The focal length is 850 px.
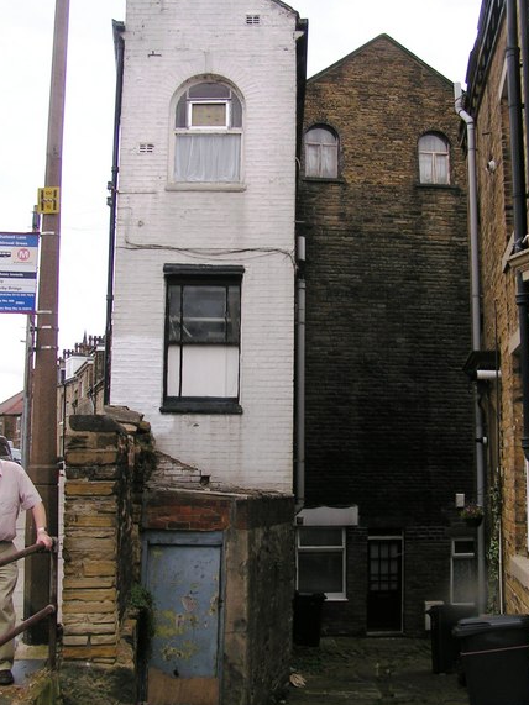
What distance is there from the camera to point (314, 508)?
15.2 metres

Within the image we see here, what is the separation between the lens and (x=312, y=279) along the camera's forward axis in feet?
51.6

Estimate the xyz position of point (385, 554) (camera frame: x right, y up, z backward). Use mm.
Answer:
(2207, -3711, -15560)

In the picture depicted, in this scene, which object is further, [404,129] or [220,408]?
[404,129]

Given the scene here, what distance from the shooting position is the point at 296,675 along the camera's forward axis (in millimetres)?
11194

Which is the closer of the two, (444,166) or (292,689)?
(292,689)

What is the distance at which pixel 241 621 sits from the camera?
29.9 feet

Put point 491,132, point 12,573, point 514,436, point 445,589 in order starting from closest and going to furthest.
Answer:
point 12,573 → point 514,436 → point 491,132 → point 445,589

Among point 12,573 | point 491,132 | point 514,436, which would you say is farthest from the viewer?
point 491,132

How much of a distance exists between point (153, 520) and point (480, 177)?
22.3ft

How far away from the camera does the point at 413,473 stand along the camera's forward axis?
1549cm

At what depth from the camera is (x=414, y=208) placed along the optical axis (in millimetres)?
16095

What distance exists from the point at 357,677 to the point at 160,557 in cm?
442

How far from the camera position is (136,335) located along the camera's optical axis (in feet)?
36.6

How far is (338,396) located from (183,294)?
512cm

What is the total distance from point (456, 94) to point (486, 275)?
4.39m

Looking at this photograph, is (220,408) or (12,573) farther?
(220,408)

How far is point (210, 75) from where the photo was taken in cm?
1176

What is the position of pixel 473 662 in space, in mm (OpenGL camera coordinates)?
(1649, -2441, -6693)

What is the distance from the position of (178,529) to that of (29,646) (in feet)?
7.36

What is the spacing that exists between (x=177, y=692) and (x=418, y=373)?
8317 millimetres

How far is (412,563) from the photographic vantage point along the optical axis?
603 inches

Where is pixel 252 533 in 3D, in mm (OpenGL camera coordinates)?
(-130, -2014, -9430)
